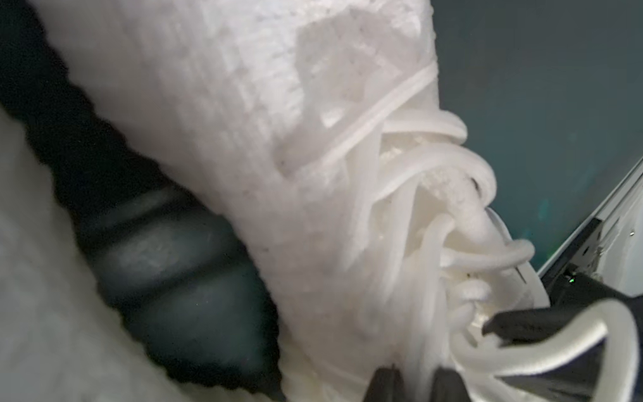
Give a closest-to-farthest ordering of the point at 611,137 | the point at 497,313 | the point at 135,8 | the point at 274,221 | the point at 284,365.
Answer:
the point at 135,8 → the point at 274,221 → the point at 497,313 → the point at 284,365 → the point at 611,137

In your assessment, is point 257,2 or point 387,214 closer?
point 257,2

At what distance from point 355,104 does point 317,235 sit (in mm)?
27

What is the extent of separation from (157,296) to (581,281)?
0.40 meters

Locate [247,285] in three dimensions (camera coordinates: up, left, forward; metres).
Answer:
(-0.025, 0.022, 0.151)

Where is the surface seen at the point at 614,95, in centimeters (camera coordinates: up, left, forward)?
(8.7, -25.9, 32.5)

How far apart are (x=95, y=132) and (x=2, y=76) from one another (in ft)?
0.06

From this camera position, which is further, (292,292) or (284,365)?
(284,365)

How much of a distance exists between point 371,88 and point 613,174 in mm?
435

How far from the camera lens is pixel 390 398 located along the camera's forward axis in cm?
8.6

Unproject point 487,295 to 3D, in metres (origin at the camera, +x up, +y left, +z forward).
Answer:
(-0.025, -0.047, 0.116)

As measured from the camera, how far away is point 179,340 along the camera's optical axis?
144 mm

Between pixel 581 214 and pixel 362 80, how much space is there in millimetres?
371

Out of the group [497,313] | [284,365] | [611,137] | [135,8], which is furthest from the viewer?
[611,137]

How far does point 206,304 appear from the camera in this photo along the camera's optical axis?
0.14m

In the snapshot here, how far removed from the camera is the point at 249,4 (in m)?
0.07

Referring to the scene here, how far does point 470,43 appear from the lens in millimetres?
176

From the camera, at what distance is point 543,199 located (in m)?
0.29

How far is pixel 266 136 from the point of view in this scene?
0.08m

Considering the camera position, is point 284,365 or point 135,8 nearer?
point 135,8

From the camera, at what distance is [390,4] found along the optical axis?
88 millimetres

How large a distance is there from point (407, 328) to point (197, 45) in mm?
68

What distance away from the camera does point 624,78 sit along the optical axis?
0.33m
